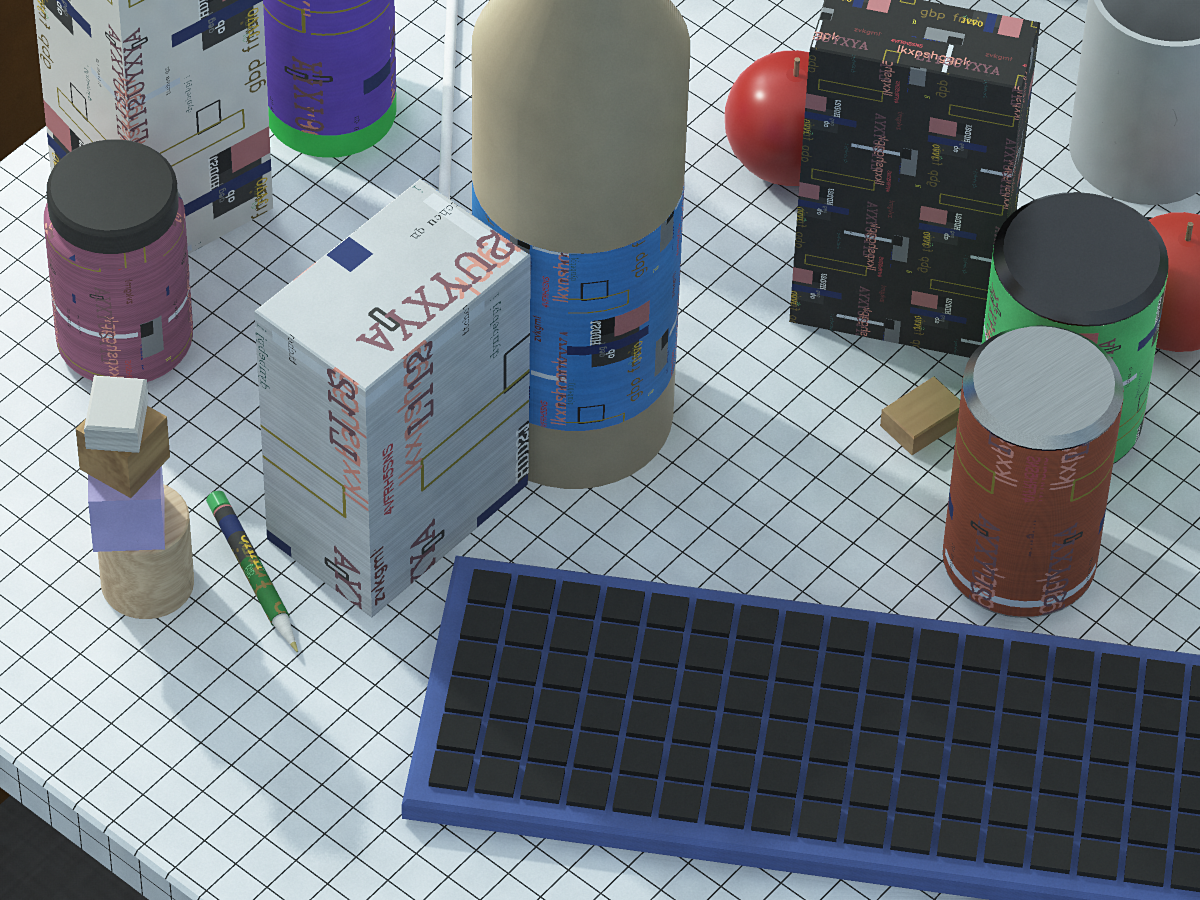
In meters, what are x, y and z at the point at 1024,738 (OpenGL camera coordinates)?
(0.175, -0.119, -2.052)

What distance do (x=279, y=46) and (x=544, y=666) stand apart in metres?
0.331

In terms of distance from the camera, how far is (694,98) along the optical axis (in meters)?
2.296

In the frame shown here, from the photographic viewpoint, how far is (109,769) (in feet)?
6.742

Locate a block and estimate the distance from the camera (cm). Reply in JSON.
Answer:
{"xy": [921, 415], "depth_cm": 216.4}

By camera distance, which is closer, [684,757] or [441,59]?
[684,757]

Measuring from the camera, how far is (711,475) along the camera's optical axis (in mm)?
2157

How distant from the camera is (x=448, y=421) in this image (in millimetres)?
2059

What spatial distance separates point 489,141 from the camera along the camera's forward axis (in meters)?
2.006

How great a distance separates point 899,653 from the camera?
207.8 centimetres

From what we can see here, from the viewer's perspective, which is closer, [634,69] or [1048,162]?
[634,69]

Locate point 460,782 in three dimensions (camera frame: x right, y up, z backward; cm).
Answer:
(-5.7, -13.6, -203.3)

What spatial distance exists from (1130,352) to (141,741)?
0.446 metres

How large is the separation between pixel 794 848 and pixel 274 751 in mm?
221

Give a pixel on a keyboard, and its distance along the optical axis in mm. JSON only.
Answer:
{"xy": [809, 738], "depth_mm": 2054}

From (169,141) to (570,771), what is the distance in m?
0.342

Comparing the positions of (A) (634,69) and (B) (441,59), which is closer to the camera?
(A) (634,69)

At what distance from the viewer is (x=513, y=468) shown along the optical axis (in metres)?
2.132

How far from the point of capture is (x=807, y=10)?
2332mm
